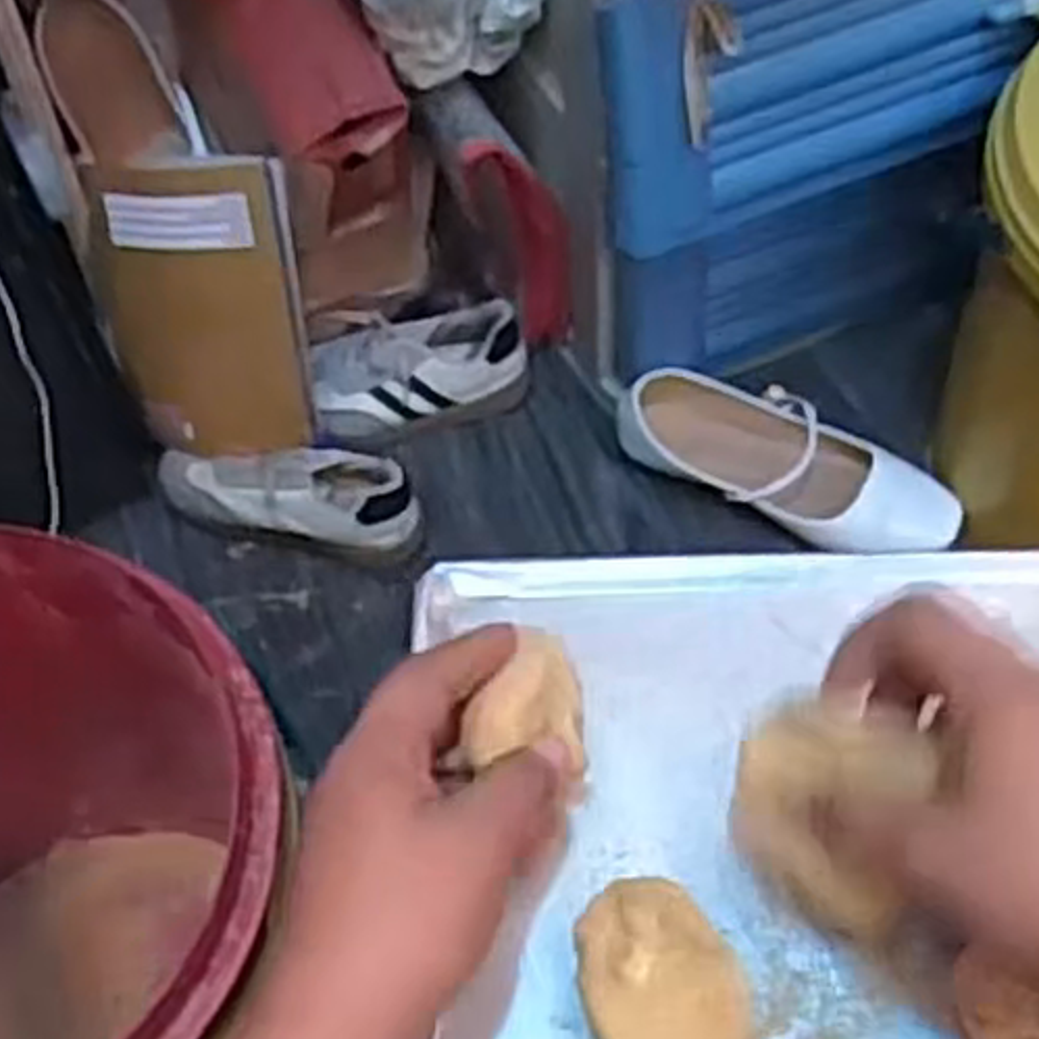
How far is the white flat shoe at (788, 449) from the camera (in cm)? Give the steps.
Edge pixels: (625, 386), (953, 545)
Physical size across the view ≈ 25.8 cm
Apparent size = √((953 - 625)² + (545 - 386)²) = 365 px
Focal length ≈ 1420 px
Distance = focal length · physical size / apparent size = 1420 · 25.8 / 365 = 100.4 cm
